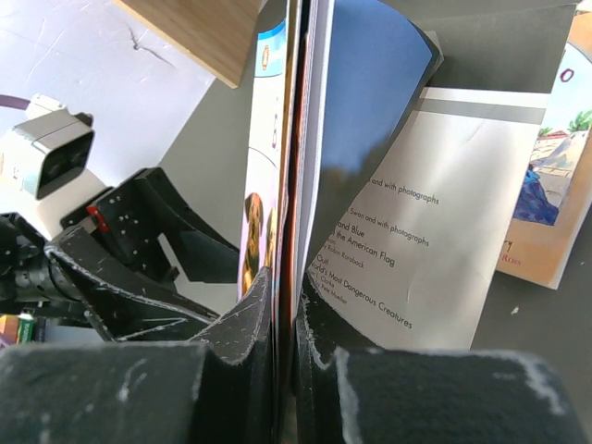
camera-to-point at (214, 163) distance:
56.5 cm.
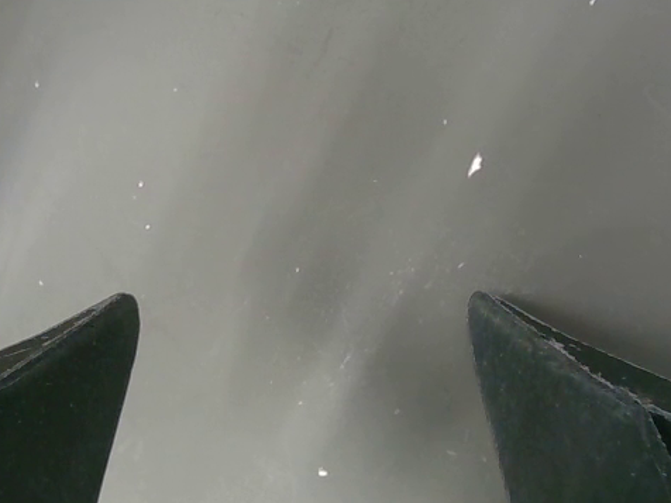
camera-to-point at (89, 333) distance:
11.4 cm.
